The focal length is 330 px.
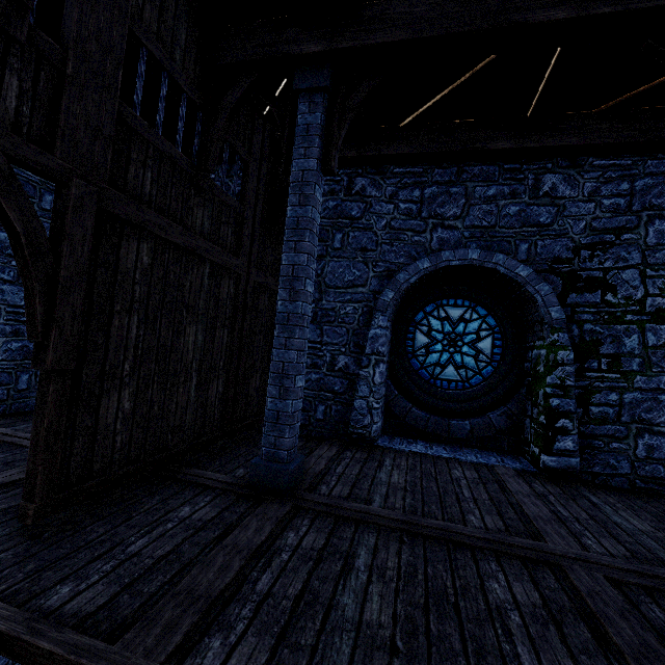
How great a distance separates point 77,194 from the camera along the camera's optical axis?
9.42ft

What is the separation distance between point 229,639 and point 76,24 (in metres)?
4.79

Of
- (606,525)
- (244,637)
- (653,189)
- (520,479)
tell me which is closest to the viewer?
(244,637)

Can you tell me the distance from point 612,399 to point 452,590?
4873 mm

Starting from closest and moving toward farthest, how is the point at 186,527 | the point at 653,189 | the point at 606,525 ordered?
the point at 186,527
the point at 606,525
the point at 653,189

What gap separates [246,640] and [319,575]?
780mm

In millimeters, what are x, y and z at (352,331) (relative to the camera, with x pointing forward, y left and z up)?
(6777, -413, 11)

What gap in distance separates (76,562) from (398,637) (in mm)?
2453

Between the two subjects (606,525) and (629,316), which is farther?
(629,316)

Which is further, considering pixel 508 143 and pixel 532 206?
pixel 532 206

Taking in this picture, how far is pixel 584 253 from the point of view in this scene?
19.3 ft

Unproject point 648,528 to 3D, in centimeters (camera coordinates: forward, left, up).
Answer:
(409, -389, -241)

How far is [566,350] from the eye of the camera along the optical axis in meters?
5.62

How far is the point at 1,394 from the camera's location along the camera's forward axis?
610 cm

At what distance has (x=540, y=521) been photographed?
12.9ft

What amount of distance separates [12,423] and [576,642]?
8006 mm

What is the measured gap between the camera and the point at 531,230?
6.11m

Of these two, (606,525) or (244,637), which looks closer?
(244,637)

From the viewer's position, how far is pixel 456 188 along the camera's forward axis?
6480 mm

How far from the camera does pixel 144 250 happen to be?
3721 millimetres

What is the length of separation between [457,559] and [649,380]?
4.93m

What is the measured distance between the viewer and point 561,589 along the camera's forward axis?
9.21 feet

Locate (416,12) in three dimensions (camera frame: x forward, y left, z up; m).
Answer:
(3.81, -0.96, 3.66)
